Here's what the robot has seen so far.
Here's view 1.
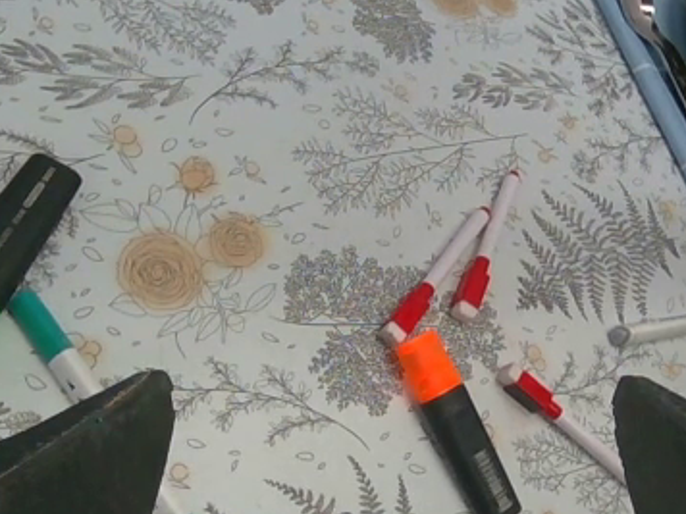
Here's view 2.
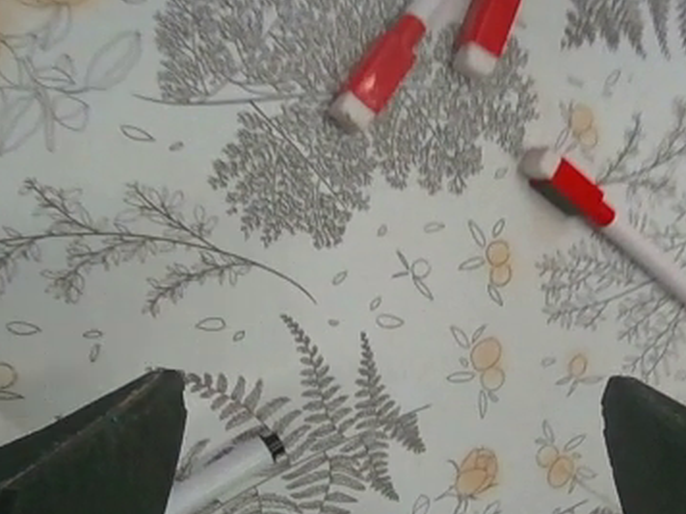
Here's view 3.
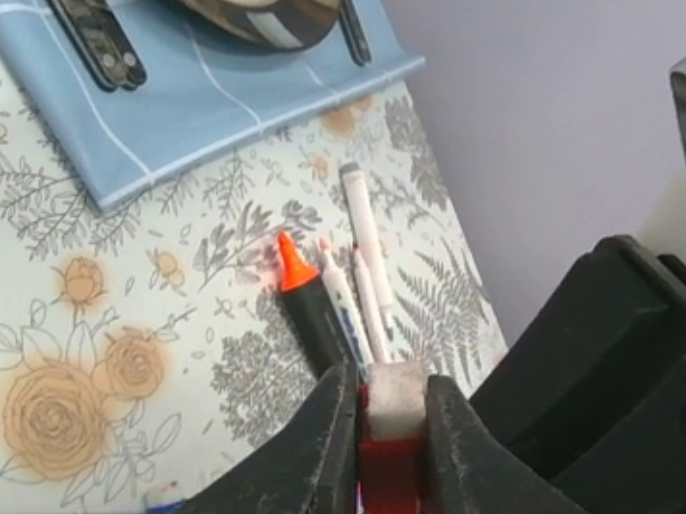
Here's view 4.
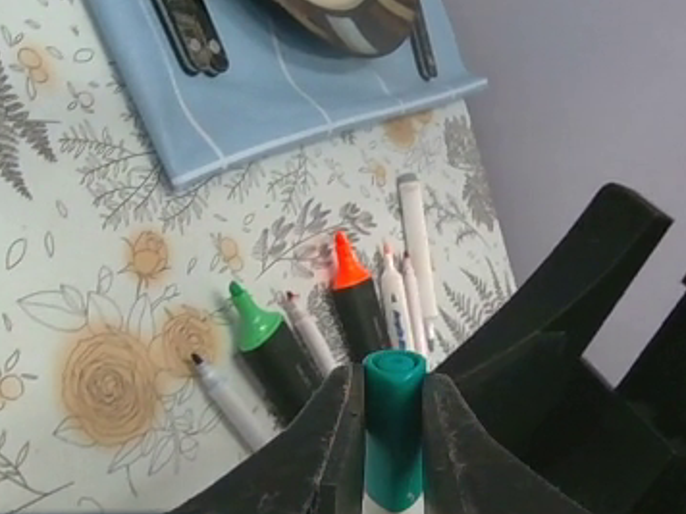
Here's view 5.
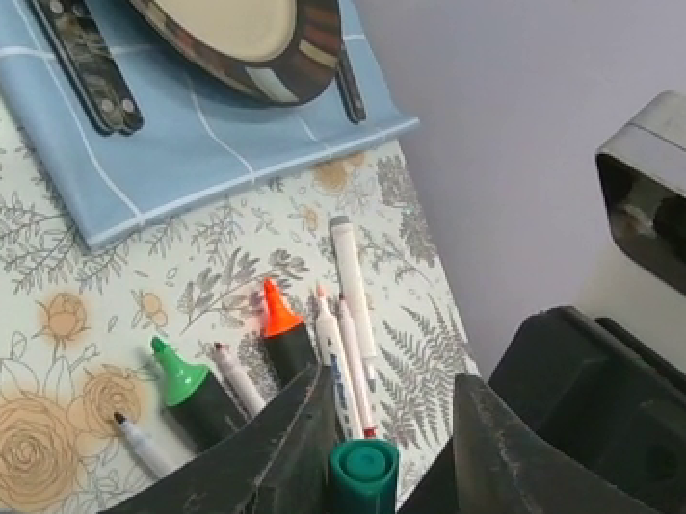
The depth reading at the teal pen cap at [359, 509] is 13.0 cm.
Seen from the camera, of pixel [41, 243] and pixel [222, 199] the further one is pixel [222, 199].
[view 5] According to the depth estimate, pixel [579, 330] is 18.2 cm from the camera.
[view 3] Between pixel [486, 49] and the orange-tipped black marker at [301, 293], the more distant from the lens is pixel [486, 49].
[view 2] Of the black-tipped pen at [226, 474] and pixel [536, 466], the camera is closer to the black-tipped pen at [226, 474].
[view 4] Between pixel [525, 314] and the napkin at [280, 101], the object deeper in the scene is the napkin at [280, 101].
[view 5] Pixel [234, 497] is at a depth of 8.5 cm.
